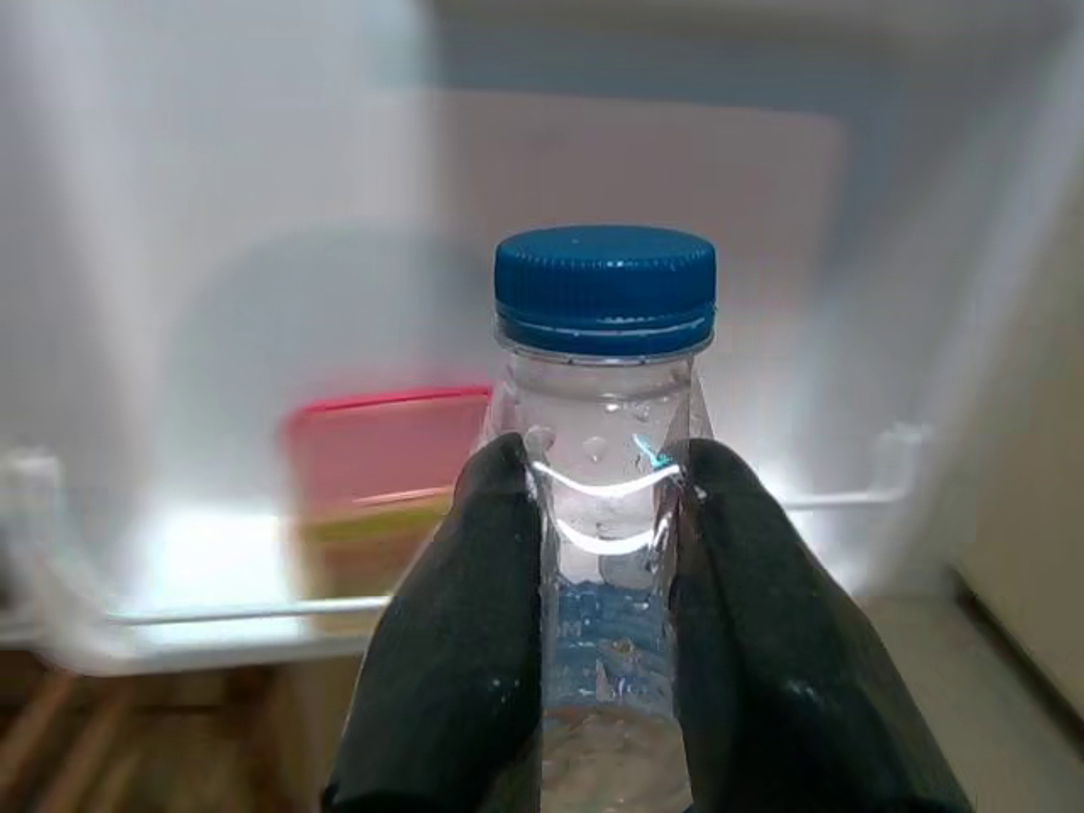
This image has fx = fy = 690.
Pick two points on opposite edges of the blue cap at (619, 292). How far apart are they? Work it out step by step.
Actual size ≈ 2.7 cm
Opposite edges: (495, 292), (715, 292)
Apparent size = 715 - 495 = 220 px
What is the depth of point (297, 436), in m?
0.288
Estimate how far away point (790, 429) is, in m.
0.321
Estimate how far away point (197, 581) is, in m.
0.282
